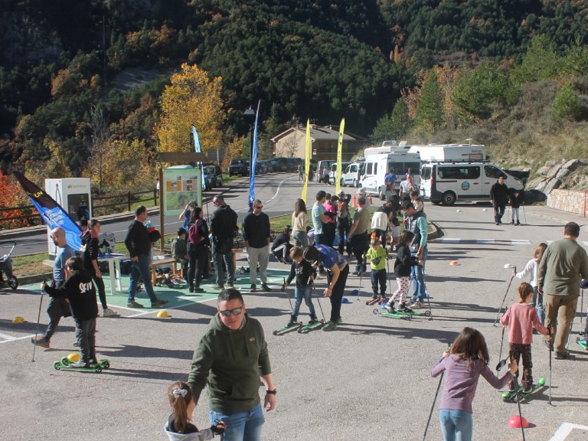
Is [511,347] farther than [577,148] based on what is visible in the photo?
No

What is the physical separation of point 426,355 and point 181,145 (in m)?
44.5

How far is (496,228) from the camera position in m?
23.9

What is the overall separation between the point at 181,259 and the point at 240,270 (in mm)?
1864

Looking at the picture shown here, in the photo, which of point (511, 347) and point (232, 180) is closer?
point (511, 347)

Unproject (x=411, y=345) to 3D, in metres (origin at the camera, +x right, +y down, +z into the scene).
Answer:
(1.69, 1.80, 9.68)

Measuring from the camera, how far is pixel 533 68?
57319 millimetres

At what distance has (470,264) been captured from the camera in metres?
16.6

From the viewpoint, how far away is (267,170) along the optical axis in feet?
248

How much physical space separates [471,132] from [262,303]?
45864 millimetres

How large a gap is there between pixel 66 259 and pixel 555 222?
2139 cm

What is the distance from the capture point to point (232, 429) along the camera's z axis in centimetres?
465

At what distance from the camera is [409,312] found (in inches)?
449

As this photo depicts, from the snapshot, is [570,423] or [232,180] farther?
[232,180]

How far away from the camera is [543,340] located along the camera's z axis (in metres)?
9.65

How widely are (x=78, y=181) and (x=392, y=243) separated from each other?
8.21m

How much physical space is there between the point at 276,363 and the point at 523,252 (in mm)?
11539

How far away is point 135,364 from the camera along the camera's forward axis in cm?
884

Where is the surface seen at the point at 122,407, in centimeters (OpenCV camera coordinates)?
(-185, 202, 729)

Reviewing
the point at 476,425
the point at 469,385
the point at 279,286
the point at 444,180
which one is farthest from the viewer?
the point at 444,180

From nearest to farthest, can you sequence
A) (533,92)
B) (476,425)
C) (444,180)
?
1. (476,425)
2. (444,180)
3. (533,92)

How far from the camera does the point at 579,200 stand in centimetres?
3065

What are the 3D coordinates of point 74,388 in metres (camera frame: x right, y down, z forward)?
(-2.57, 1.97, 7.93)
